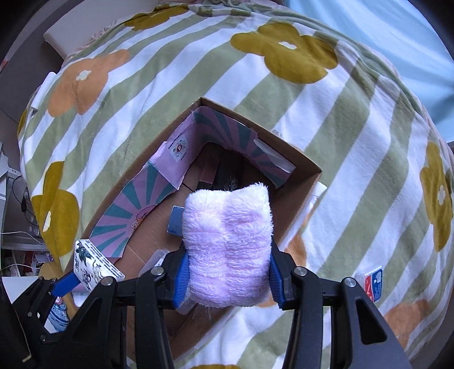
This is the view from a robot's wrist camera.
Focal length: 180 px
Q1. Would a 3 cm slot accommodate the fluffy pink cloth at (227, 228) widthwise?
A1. no

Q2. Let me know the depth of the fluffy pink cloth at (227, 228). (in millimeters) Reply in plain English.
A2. From the lens, the fluffy pink cloth at (227, 228) is about 94 mm away.

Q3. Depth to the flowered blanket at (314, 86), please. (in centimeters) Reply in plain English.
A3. The distance from the camera to the flowered blanket at (314, 86) is 25.8 cm.

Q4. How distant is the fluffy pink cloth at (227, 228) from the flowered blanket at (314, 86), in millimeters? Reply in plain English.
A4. Measured point to point, the flowered blanket at (314, 86) and the fluffy pink cloth at (227, 228) are 326 mm apart.

